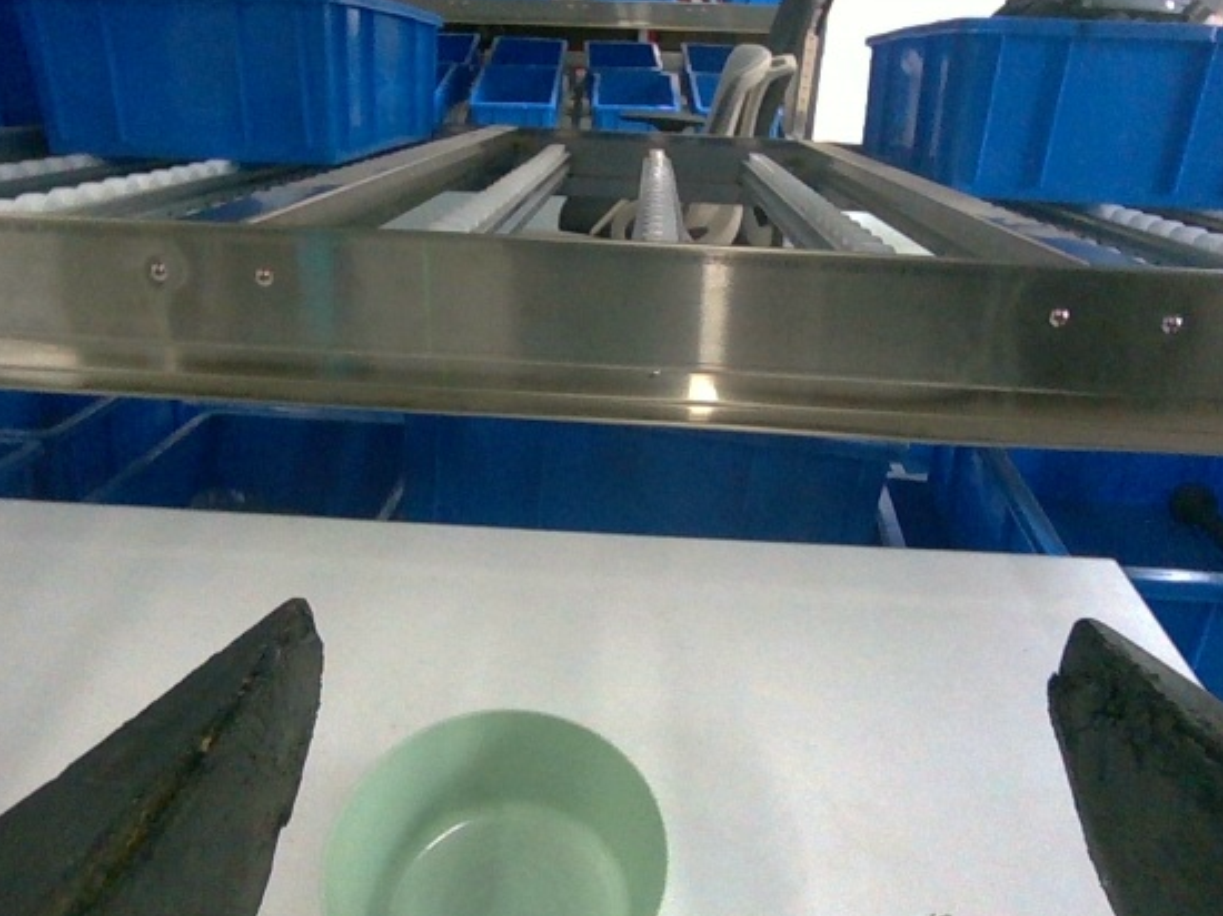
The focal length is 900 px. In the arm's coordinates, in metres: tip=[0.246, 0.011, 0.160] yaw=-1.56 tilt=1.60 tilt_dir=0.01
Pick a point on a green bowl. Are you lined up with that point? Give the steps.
Green bowl: at (499, 834)
Going straight down, the gripper lands: below the image
Error right in the image ≈ -0.051 m
Error up in the image ≈ 0.165 m
Image right, in the arm's axes = (cos(yaw), sin(yaw)) = (cos(-1.56), sin(-1.56)) = (0.011, -1.000)
Image up, in the arm's axes = (-sin(yaw), cos(yaw)) = (1.000, 0.011)
Move = error right × image right + error up × image up = -0.051 × (0.011, -1.000) + 0.165 × (1.000, 0.011) = (0.164, 0.053) m
Goal = tip + move = (0.246, 0.011) + (0.164, 0.053) = (0.410, 0.064) m
Distance to move = √(0.164² + 0.053²) = 0.172 m
Lined up (within 0.02 m)? 0.172 ≥ 0.02, so no
